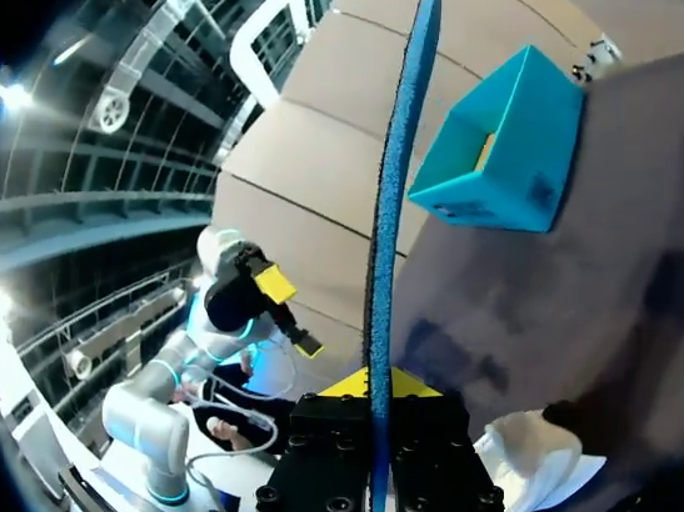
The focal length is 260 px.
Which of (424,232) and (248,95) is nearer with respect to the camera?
(424,232)

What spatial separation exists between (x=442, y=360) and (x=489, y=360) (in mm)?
121

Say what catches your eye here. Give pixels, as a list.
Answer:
- insole (395, 215)

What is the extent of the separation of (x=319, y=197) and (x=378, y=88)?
895 mm

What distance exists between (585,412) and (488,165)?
0.294 meters

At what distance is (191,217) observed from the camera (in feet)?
18.392

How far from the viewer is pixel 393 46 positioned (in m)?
1.388

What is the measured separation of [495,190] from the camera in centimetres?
28.1

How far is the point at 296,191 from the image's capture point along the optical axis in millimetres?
1587

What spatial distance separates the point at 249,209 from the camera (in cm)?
163.8

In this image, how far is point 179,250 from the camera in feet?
18.890

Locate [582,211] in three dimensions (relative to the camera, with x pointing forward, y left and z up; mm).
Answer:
(230, -303, 65)

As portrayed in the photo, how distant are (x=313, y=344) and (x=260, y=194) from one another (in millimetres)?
1443

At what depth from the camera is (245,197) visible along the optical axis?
1603mm

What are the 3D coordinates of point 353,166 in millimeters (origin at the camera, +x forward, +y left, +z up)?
(1671, -62, 590)

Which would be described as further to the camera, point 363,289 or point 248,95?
point 248,95

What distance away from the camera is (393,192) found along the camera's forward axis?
7.3cm

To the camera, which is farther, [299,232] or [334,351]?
[334,351]
